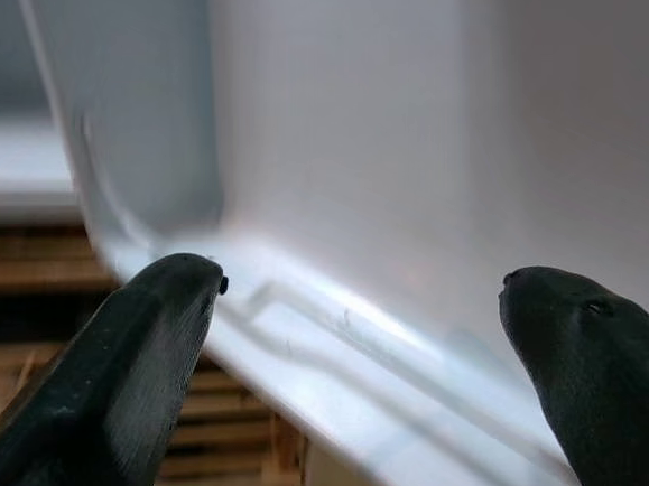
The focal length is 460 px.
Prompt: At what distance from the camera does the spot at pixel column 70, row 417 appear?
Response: Around 5.5 centimeters

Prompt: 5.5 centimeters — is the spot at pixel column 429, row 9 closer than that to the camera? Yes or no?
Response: No

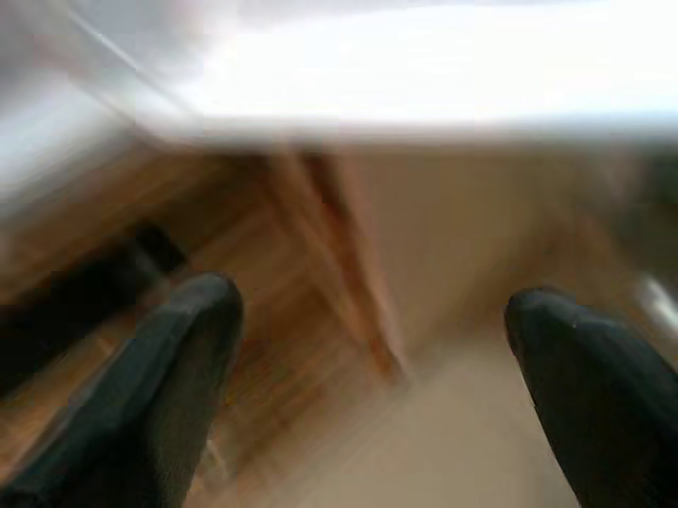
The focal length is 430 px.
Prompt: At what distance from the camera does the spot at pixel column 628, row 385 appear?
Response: Around 6.3 centimeters

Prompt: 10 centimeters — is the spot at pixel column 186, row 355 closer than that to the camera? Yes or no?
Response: Yes

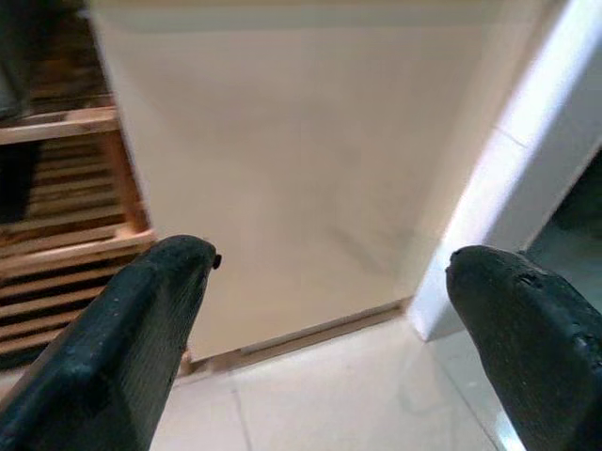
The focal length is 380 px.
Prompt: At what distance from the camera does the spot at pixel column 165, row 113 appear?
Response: Around 40.3 centimeters

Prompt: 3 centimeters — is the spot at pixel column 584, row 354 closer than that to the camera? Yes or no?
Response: No

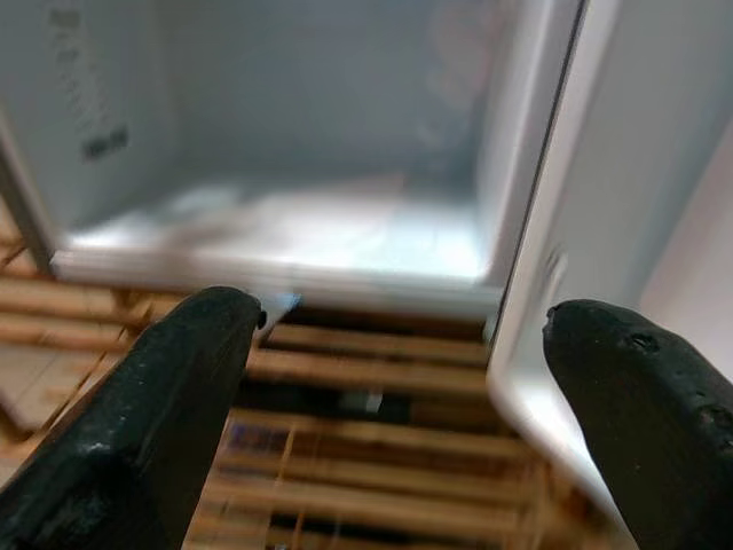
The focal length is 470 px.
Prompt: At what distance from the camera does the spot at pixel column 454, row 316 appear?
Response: Around 35.1 centimeters

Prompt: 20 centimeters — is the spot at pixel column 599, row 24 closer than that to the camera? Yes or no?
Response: Yes

